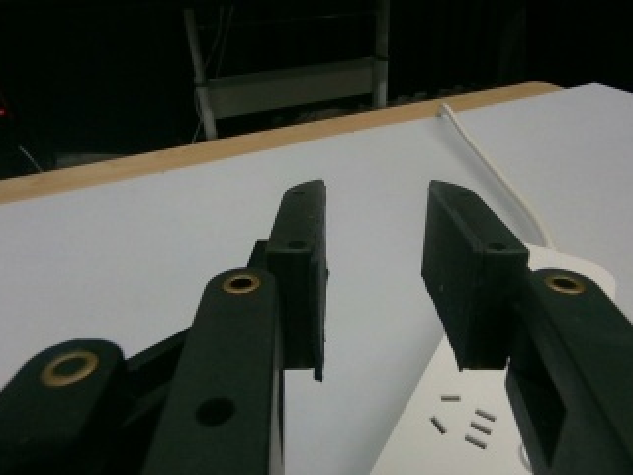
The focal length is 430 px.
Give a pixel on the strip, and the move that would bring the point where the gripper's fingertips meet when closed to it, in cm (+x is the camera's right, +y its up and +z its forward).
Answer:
[461,416], offset (3.9, -6.8, 5.2)

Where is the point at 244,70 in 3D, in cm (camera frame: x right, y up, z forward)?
(-33.9, 79.3, 206.1)

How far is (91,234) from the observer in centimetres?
34.1

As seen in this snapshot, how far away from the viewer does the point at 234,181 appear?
403 millimetres

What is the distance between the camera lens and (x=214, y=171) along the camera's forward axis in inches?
16.66

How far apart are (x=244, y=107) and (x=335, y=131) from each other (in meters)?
1.439

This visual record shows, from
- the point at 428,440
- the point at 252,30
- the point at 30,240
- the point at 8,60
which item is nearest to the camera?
the point at 428,440

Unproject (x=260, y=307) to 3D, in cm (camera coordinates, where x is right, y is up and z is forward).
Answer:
(-0.9, -1.1, 6.9)

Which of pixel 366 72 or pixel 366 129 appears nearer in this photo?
pixel 366 129

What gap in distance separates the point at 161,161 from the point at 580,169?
1.411ft

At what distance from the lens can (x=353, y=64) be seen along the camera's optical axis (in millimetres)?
1903

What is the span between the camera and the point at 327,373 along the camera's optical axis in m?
0.221

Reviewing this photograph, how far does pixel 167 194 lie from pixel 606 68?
1.171 meters

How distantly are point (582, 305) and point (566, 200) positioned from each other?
1.074 feet

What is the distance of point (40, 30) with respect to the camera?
1.685 metres

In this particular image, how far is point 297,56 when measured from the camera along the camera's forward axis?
2095 millimetres

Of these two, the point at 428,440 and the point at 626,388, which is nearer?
the point at 626,388

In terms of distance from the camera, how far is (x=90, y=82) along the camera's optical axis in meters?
1.802
